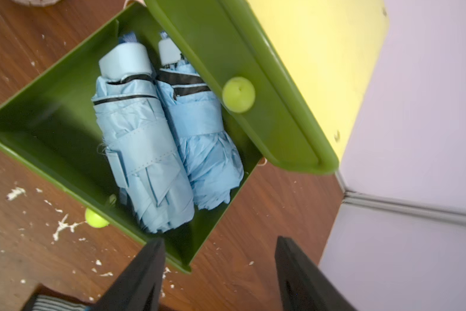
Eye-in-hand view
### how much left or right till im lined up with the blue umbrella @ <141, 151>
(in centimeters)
6.1 cm left or so.

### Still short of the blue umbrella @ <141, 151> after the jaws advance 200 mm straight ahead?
No

